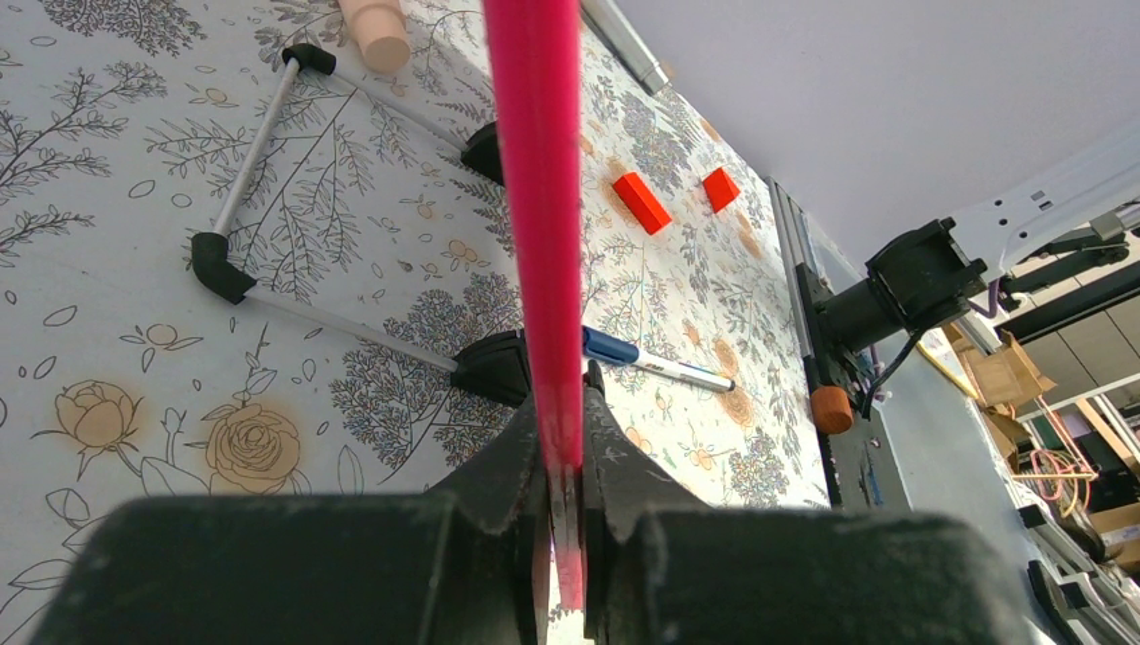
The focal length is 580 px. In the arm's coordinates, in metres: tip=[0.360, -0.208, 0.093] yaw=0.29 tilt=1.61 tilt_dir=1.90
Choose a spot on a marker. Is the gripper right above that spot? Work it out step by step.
Marker: at (604, 348)
Where the gripper would land: (408, 514)
Error right in the image ≈ 0.086 m
Error up in the image ≈ 0.116 m
Image right, in the arm's axes = (cos(yaw), sin(yaw)) = (cos(0.29), sin(0.29)) = (0.958, 0.286)
Image up, in the arm's axes = (-sin(yaw), cos(yaw)) = (-0.286, 0.958)
Move = error right × image right + error up × image up = 0.086 × (0.958, 0.286) + 0.116 × (-0.286, 0.958) = (0.049, 0.136) m
Target = tip + move = (0.360, -0.208) + (0.049, 0.136) = (0.409, -0.072) m
Distance to move = √(0.049² + 0.136²) = 0.145 m
Lined up (within 0.02 m)? 0.145 ≥ 0.02, so no
